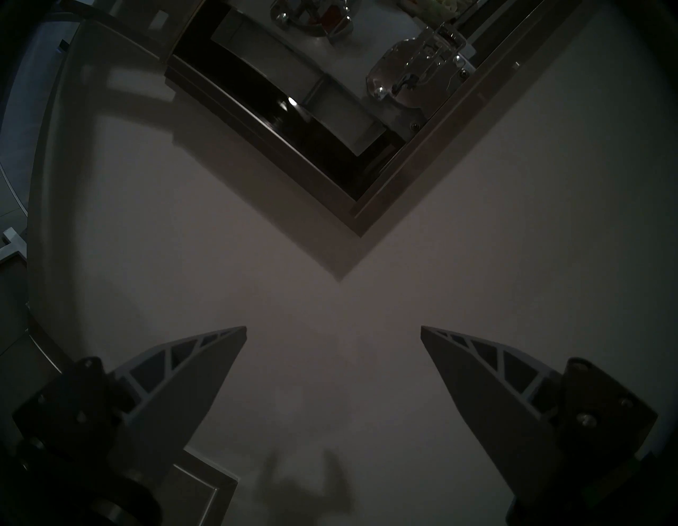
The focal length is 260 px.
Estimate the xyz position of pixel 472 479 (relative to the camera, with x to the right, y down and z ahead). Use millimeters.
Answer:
(344, 544, 532)

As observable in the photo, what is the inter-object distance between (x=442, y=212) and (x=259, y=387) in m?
0.450

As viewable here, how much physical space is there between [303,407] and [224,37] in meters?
0.594

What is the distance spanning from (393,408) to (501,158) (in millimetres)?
448

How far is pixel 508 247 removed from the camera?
12.62 inches

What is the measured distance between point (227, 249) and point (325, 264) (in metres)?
0.149

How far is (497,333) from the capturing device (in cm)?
36.9

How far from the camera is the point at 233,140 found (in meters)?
0.318

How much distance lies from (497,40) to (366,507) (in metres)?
1.003

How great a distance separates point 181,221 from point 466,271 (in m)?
0.418

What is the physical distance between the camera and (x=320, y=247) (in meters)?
0.358

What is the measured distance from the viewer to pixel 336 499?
60.6 centimetres

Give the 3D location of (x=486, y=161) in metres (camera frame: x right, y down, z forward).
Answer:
(0.180, -0.118, 0.285)

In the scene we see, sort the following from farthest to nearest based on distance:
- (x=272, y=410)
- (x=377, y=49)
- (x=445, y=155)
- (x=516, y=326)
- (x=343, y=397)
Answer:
1. (x=272, y=410)
2. (x=343, y=397)
3. (x=516, y=326)
4. (x=445, y=155)
5. (x=377, y=49)

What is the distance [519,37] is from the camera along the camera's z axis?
18.4 centimetres

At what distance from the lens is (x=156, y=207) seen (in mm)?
367

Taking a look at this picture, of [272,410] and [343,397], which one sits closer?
[343,397]

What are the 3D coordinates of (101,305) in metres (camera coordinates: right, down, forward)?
(-0.488, 0.093, 0.468)

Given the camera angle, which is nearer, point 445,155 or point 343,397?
point 445,155

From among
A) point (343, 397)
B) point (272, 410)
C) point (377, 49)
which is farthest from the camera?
point (272, 410)

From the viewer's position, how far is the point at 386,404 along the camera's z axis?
0.461m

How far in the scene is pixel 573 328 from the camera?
13.53 inches
